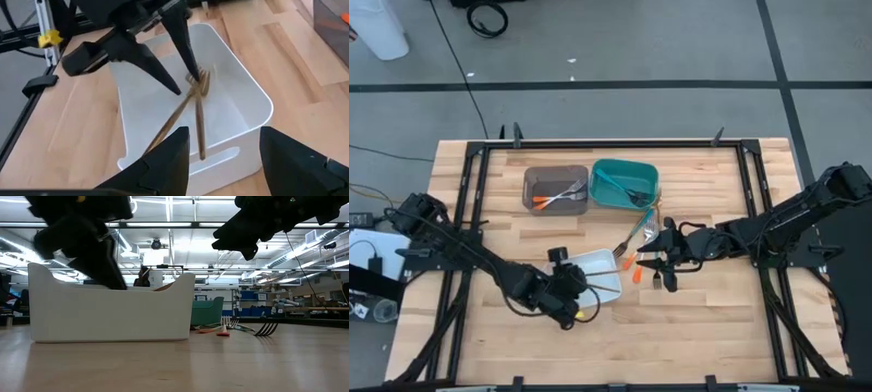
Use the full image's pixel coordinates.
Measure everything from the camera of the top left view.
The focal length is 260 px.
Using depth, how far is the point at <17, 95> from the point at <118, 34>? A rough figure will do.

38 centimeters

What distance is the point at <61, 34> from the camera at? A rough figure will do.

59 centimeters

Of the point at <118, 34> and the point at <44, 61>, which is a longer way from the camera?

the point at <44, 61>

